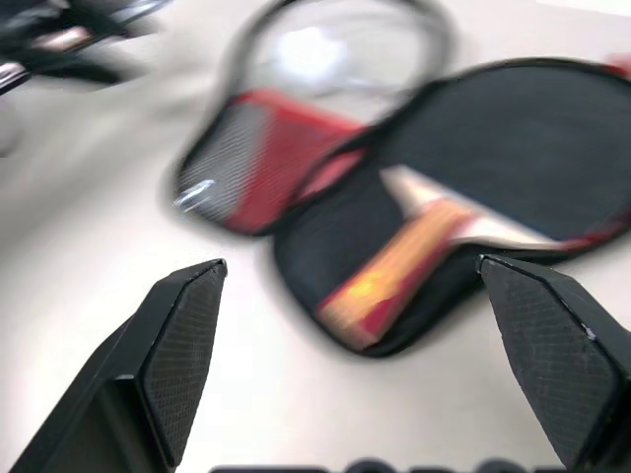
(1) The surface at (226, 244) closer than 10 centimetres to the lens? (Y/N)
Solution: N
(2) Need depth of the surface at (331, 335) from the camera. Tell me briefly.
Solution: 19.7 centimetres or so.
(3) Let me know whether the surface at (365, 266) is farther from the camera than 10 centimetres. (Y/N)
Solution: Y
